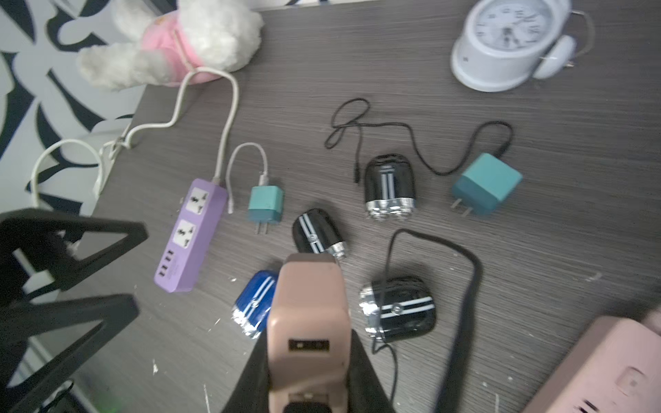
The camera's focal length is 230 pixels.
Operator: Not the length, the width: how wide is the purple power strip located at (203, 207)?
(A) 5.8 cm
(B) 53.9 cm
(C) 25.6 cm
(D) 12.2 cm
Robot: A
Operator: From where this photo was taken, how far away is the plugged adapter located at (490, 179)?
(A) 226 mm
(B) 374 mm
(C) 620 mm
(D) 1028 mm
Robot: A
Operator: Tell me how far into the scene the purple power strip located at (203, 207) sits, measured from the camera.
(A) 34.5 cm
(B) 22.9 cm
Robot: A
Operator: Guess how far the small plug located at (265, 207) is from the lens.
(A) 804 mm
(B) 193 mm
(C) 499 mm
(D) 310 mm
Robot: D
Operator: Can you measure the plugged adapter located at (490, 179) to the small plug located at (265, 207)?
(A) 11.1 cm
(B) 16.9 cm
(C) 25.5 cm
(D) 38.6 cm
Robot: C
